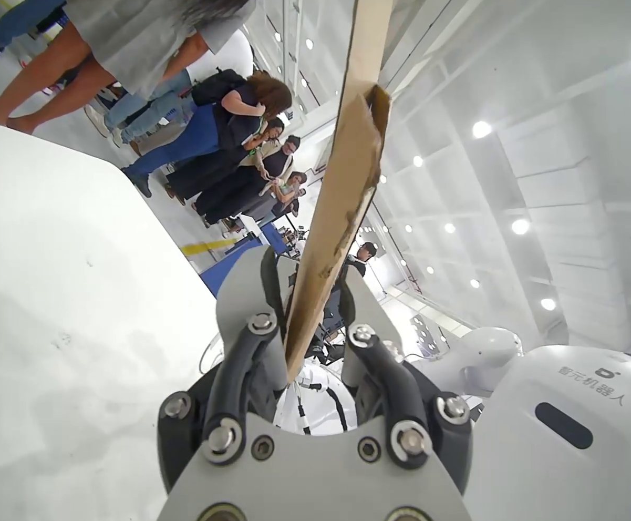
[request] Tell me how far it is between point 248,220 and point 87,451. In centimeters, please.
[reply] 237.3 centimeters
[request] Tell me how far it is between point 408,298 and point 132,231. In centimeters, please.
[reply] 711.6 centimeters
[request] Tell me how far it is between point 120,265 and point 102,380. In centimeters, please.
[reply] 20.3 centimeters
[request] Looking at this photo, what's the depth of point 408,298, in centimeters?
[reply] 687.6 centimeters
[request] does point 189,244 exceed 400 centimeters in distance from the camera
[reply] No
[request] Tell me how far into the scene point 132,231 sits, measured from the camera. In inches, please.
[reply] 19.1 inches
